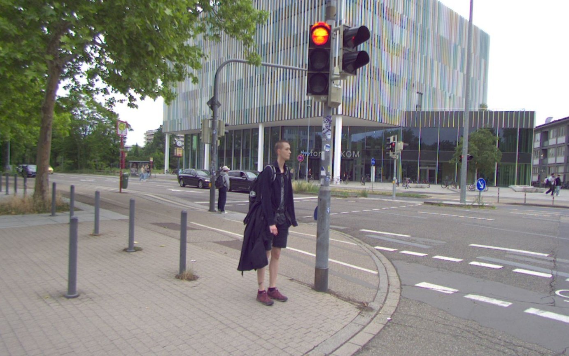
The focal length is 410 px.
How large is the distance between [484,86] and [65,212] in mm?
81800

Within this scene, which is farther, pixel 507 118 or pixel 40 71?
pixel 507 118

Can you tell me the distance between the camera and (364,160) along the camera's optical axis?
60.1 meters

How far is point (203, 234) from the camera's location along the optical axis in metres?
8.56

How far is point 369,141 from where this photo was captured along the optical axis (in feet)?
196

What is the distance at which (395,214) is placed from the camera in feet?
49.7

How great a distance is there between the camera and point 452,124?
57.5m

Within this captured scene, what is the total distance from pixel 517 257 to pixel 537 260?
317mm

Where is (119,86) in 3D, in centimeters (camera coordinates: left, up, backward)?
(326, 174, -800)

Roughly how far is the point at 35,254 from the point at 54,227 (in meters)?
2.62

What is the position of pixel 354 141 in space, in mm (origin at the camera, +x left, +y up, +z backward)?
(-10171, 5082, -60314)

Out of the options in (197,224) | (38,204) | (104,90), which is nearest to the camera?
(197,224)

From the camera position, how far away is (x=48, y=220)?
31.4ft

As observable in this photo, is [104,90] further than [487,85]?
No

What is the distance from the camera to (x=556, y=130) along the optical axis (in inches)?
2976

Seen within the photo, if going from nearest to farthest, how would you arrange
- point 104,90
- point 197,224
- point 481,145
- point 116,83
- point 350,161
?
point 116,83 → point 197,224 → point 104,90 → point 481,145 → point 350,161

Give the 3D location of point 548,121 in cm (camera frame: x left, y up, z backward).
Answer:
(-4753, 972, -7538)

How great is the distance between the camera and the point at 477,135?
38260 mm

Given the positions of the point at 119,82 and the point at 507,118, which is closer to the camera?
the point at 119,82

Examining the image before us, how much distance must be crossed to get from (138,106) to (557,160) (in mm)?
77937

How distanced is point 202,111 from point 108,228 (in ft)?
208

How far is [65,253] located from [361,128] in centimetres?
6037

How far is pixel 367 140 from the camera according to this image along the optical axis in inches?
2360
